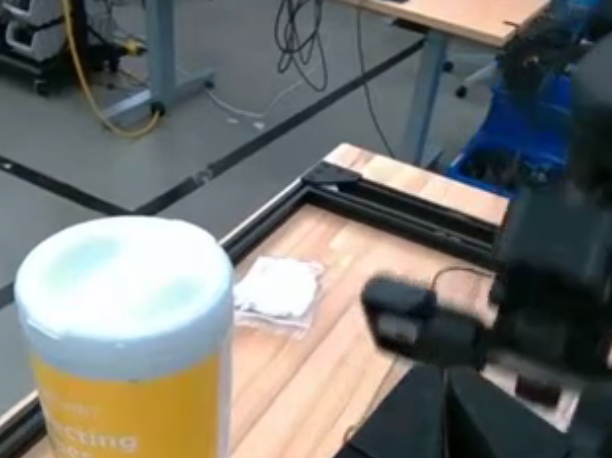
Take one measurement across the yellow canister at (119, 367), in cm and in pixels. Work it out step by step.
Physical size ≈ 9.6 cm
Edges: (32, 367), (229, 367)
Apparent size = 229 − 32 = 197 px
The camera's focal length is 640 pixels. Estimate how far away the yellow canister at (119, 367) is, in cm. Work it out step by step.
Distance from the camera = focal length × physical size ÷ apparent size = 640 × 9.6 ÷ 197 = 31.2 cm
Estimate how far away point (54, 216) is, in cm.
212.0
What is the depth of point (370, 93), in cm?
340.1
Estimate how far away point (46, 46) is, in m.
2.65
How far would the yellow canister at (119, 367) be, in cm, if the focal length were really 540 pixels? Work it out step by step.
Distance from the camera = focal length × physical size ÷ apparent size = 540 × 9.6 ÷ 197 = 26.3 cm
